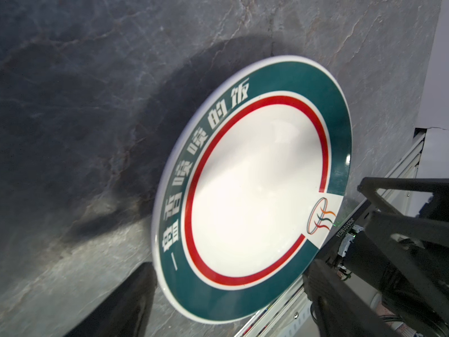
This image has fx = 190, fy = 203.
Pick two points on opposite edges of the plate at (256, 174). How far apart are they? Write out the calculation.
Physical span ≈ 18.0 cm
Edge pixels: (176, 308), (326, 70)
Span in pixels = sqrt((326 - 176)^2 + (308 - 70)^2) = 281 px
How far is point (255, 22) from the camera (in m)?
0.124
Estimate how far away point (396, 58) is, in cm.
24.7
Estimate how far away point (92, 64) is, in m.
0.086
